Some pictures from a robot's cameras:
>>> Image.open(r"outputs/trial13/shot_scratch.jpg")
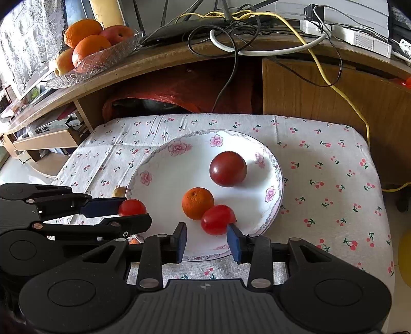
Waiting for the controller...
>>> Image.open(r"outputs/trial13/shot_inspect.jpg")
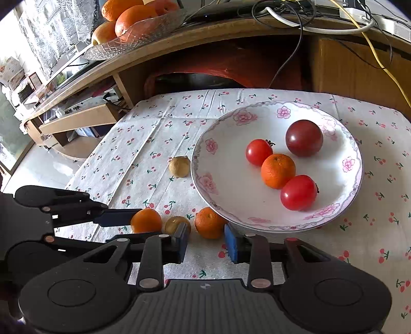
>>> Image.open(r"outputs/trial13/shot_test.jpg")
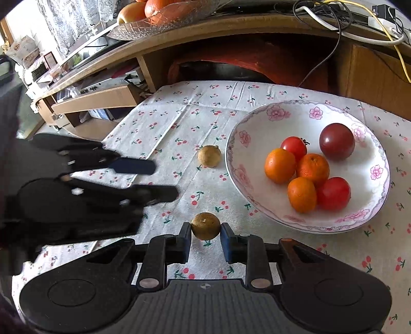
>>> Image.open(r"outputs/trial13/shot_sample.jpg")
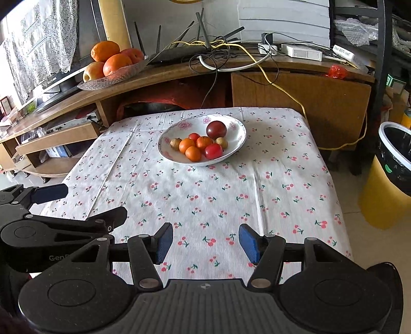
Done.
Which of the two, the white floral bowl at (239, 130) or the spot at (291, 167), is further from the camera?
the white floral bowl at (239, 130)

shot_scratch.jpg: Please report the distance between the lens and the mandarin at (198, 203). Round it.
roughly 19cm

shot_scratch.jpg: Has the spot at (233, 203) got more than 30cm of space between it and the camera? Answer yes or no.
no

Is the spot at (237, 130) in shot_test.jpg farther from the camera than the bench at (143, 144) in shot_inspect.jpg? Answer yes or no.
no

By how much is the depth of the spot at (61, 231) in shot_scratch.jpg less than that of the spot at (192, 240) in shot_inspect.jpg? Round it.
9cm

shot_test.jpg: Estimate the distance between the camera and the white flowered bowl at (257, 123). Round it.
roughly 22cm

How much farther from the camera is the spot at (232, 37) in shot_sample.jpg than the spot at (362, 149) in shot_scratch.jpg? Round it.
40cm

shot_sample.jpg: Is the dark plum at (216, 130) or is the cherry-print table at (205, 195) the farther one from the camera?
the dark plum

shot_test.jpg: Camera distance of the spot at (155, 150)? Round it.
roughly 27cm

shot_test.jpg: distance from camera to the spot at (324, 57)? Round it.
roughly 33cm

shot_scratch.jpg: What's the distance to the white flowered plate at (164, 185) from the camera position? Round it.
roughly 25cm

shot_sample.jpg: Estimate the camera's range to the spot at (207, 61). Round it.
roughly 42cm

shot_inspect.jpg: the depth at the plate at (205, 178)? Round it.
roughly 19cm

